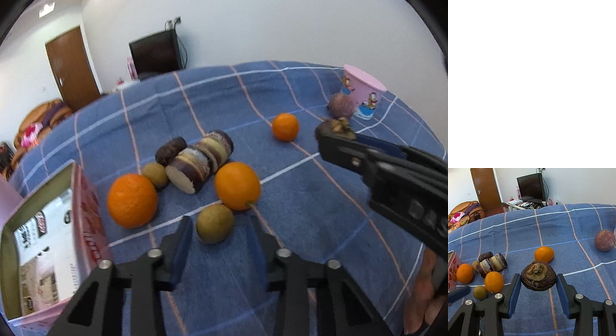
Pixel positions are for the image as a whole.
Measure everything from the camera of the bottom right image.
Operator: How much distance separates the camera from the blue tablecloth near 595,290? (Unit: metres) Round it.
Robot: about 0.13 m
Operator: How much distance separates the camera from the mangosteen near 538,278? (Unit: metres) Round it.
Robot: about 0.11 m
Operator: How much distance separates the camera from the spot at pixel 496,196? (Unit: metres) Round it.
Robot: about 3.59 m
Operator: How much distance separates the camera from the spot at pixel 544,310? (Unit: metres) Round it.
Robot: about 0.13 m
